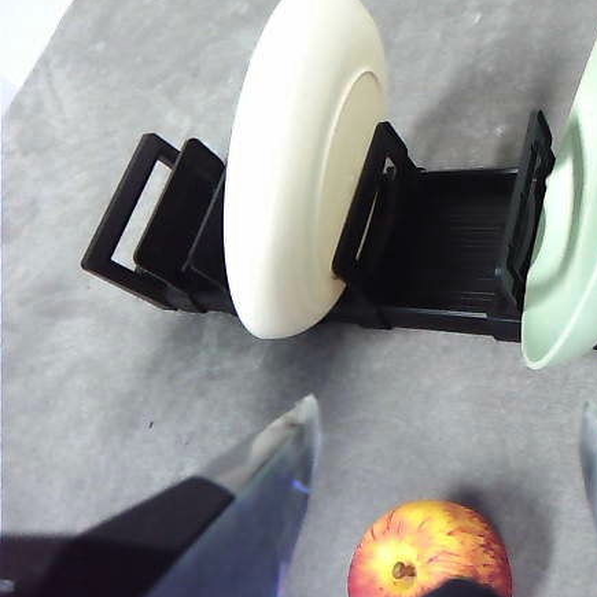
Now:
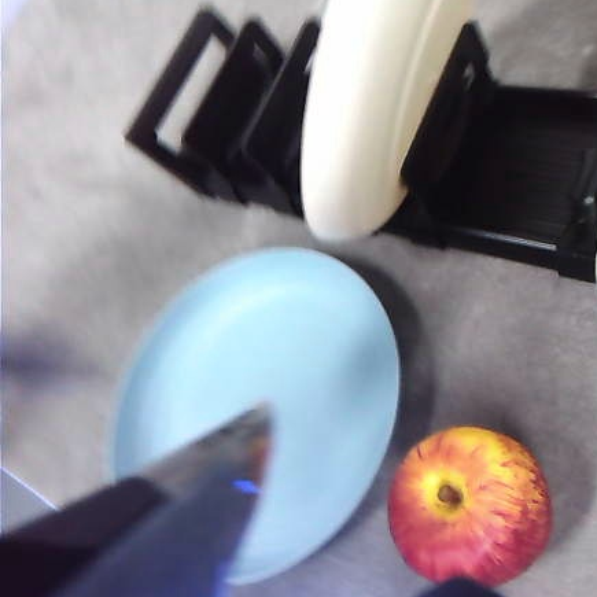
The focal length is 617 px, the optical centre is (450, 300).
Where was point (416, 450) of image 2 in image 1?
[370, 531]
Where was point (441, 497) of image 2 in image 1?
[395, 574]
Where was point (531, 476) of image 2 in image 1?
[481, 541]
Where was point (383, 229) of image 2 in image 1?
[329, 319]
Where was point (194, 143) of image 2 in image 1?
[147, 261]
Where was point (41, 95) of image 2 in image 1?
[10, 231]
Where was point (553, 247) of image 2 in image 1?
[484, 315]
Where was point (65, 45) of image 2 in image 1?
[29, 182]
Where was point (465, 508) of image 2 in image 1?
[419, 582]
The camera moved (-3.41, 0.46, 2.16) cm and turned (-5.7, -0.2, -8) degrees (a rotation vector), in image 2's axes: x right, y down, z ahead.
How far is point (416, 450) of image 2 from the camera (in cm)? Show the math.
In image 1: (370, 531)
Lens distortion: small
Without the rotation = (370, 531) rotated by (5.7, 0.2, 8) degrees = (348, 451)
Shift in x = 348 - 416 = -68 px
Pixels from centre = 348 - 450 = -102 px
Depth = (focal length * move right - pixels from centre * move ahead) / shift = (617 * (-3.41) - (-102) * 2.16) / (-68) = (-2103.97 - (-220.32)) / (-68) = -1883.65 / (-68) = 27.7 cm
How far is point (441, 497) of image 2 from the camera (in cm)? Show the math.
In image 1: (395, 574)
Lens distortion: small
Without the rotation = (395, 574) rotated by (5.7, 0.2, 8) degrees = (367, 494)
Shift in x = 367 - 441 = -74 px
Pixels from centre = 367 - 450 = -83 px
Depth = (focal length * move right - pixels from centre * move ahead) / shift = (617 * (-3.41) - (-83) * 2.16) / (-74) = (-2103.97 - (-179.28)) / (-74) = -1924.69 / (-74) = 26.0 cm
